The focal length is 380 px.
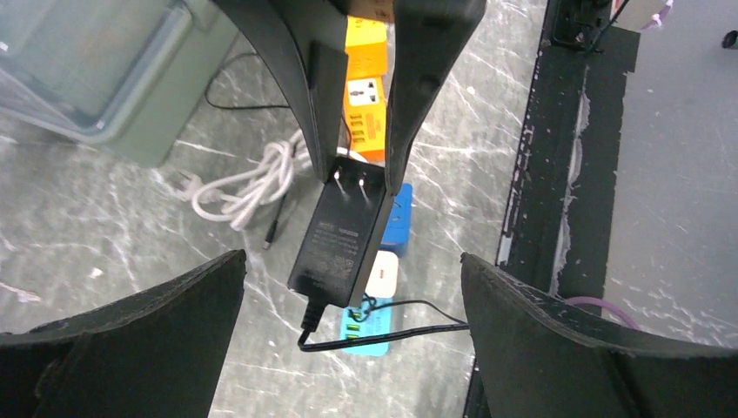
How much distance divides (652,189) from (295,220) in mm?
422

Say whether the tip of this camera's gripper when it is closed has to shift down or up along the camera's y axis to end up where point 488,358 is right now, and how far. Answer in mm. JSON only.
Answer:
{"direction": "down", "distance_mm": 27}

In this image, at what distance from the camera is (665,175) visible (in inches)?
17.45

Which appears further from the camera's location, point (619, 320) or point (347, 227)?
point (619, 320)

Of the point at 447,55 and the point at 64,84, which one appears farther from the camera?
the point at 64,84

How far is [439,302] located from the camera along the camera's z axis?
41.1 centimetres

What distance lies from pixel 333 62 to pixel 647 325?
43.1 centimetres

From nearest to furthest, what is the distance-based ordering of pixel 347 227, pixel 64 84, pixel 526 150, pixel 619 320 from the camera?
pixel 347 227
pixel 64 84
pixel 619 320
pixel 526 150

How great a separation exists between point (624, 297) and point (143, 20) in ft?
1.896

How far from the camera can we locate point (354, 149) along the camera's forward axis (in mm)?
431

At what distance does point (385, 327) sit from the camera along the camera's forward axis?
1.229 feet

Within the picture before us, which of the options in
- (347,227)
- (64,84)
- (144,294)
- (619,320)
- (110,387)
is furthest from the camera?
(619,320)

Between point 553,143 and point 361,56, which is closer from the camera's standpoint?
point 361,56

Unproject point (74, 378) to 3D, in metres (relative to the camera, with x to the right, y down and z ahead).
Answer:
(-0.049, 0.028, 0.062)

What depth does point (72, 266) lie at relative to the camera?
1.413ft

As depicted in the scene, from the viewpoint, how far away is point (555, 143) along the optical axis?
0.460 metres

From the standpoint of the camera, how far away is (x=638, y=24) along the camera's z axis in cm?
50.4

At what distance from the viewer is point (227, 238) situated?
43.7 cm

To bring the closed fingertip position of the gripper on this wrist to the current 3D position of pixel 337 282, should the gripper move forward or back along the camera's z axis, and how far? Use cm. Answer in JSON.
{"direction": "forward", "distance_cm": 3.1}

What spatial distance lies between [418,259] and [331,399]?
0.173 meters

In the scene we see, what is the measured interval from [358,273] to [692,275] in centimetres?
42.9

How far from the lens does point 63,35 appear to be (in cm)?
30.9

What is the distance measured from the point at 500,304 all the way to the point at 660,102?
0.524m

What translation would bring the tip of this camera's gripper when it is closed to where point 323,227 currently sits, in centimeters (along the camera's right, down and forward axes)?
(-1.6, -0.9, 4.0)

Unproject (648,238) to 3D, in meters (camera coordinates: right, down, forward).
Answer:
(0.319, 0.030, 0.422)

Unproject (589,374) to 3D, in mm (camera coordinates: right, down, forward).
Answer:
(37, 27, 62)

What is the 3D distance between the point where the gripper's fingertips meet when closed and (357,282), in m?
0.037
